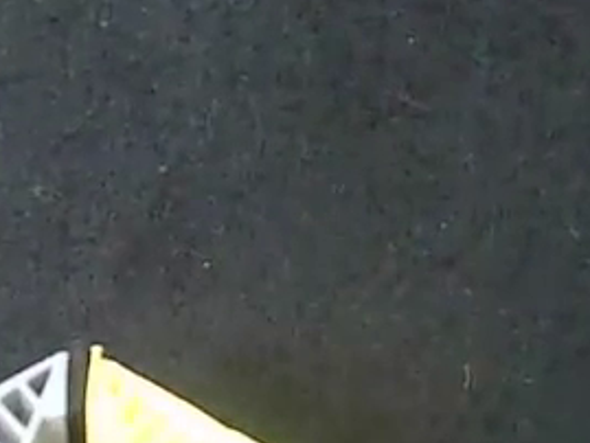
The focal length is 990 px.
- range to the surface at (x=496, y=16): 0.19 m
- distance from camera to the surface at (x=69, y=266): 0.16 m
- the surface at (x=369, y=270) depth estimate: 0.17 m
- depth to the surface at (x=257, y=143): 0.17 m
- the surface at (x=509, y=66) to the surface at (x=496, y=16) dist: 0.01 m
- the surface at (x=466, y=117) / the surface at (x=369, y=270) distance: 0.03 m
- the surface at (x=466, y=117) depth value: 0.18 m
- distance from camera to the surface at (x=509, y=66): 0.19 m
